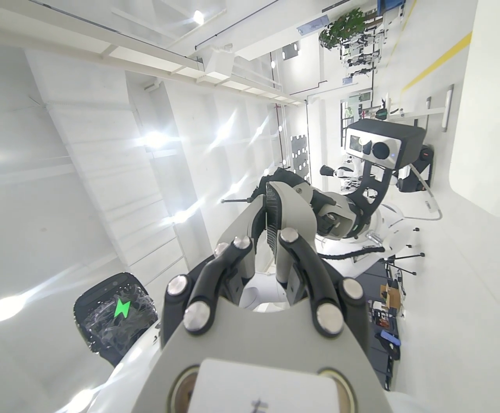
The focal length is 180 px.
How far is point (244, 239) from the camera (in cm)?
9.7
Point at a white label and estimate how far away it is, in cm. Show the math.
Pixel: (226, 387)
Edges: (195, 385), (336, 385)
Span in the image = 336 - 195 = 141 px
Real span ≈ 3.9 cm
Depth = focal length × real span / span in the image = 180 × 3.9 / 141 = 5.0 cm
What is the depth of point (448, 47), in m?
1.73
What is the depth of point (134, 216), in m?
3.01
